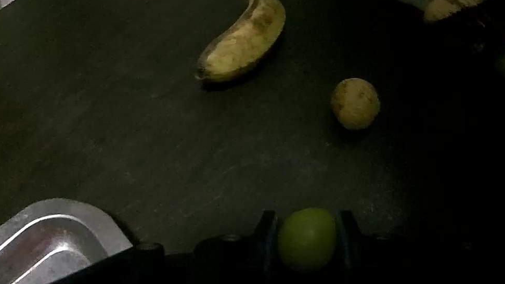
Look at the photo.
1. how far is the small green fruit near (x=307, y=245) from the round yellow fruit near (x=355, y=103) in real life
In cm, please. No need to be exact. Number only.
9
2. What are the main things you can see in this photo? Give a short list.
Banana, round brownish-yellow item, green round fruit, metal tray, gripper
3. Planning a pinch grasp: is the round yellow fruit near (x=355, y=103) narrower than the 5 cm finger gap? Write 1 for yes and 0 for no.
1
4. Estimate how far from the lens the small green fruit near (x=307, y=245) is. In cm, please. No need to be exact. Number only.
14
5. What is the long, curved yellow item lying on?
A dark surface
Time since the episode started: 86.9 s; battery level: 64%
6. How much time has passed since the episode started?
86.9 s
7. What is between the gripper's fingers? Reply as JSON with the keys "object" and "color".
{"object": "round fruit", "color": "green"}
